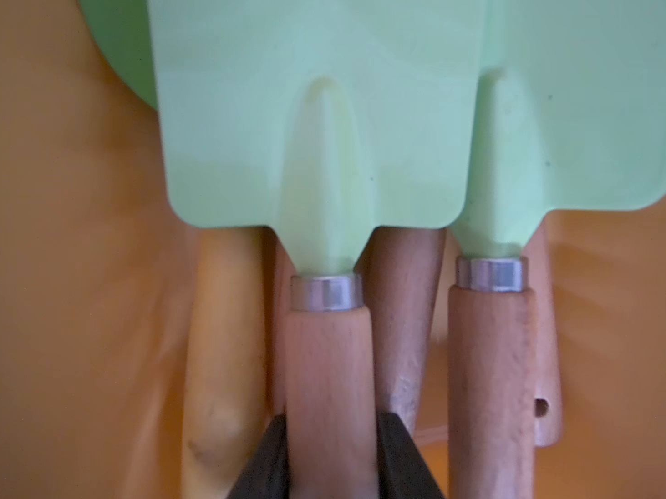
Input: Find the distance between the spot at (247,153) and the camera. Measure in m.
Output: Around 0.066 m.
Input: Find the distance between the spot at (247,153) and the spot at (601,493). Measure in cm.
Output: Around 14.2 cm.
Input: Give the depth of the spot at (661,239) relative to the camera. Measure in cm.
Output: Around 8.4 cm.
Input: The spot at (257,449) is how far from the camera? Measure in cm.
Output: Around 7.7 cm.
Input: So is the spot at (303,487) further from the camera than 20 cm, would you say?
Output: No.
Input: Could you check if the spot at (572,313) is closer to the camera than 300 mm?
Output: Yes.
